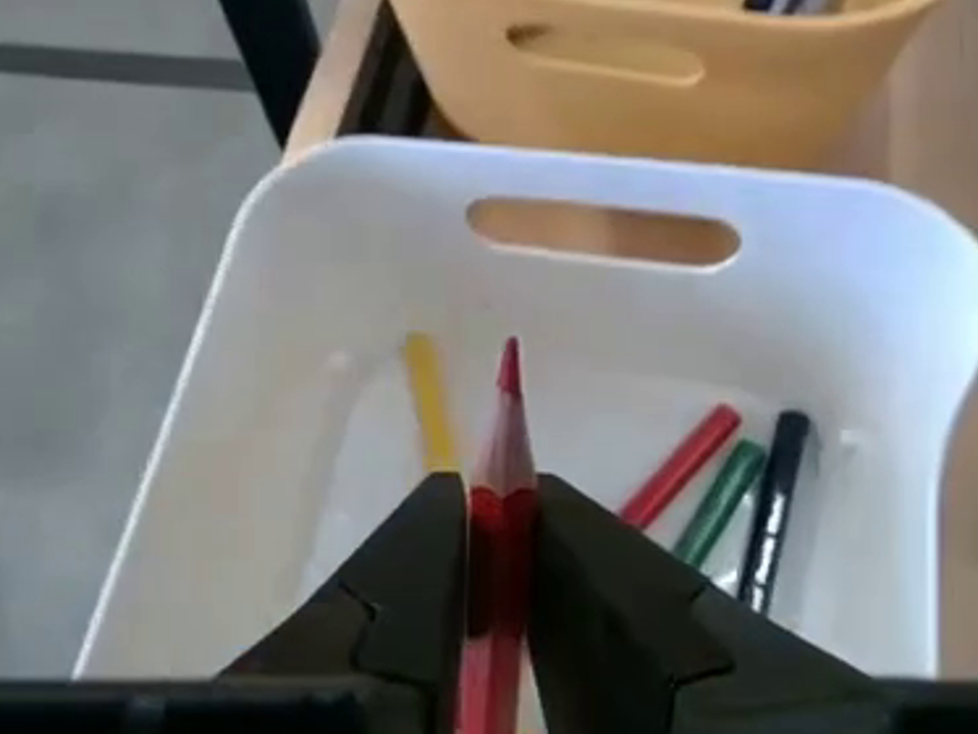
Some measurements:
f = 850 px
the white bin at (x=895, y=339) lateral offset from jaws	Right by 3.1 in
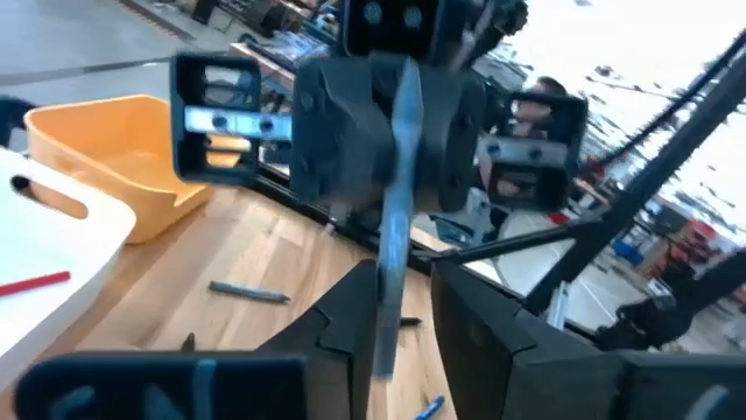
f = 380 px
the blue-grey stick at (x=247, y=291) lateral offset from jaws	Left by 5.9 in
